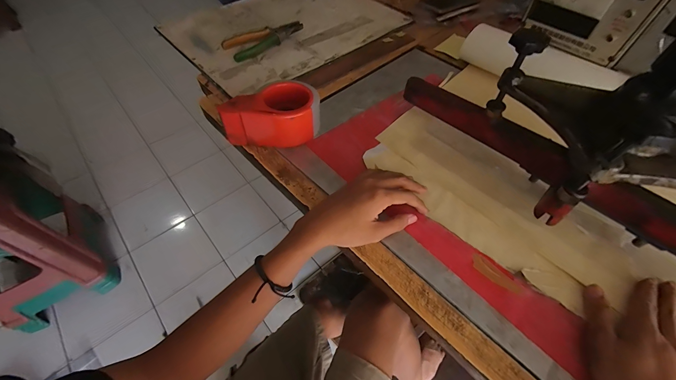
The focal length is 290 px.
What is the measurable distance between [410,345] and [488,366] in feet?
0.795

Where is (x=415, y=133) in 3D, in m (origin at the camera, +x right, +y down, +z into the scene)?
(0.126, -0.092, 0.475)

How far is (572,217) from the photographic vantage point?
15.06 inches

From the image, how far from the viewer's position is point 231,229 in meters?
1.490

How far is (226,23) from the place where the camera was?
0.693 m

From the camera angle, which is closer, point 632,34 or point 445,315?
point 445,315

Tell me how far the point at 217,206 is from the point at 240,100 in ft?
3.749

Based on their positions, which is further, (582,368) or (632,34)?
(632,34)

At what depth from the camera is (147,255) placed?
132.8cm

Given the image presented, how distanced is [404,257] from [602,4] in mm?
474

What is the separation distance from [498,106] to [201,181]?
1453mm

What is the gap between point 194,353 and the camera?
12.88 inches

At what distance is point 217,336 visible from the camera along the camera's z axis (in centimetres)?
33.0

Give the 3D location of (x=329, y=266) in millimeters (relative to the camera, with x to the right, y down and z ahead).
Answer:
(-37, 321, 1229)

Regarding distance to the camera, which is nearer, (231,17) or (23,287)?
(231,17)

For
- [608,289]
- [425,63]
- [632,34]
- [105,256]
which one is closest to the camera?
[608,289]

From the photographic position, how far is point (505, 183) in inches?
16.41

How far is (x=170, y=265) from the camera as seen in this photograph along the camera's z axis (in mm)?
1389

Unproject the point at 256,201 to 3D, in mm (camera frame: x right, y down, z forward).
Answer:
(-422, 57, 1512)

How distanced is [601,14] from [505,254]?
397 millimetres

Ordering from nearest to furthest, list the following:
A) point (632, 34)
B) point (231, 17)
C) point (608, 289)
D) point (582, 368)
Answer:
point (582, 368)
point (608, 289)
point (632, 34)
point (231, 17)

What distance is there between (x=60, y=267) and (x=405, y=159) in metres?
1.245

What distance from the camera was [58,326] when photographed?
1196mm
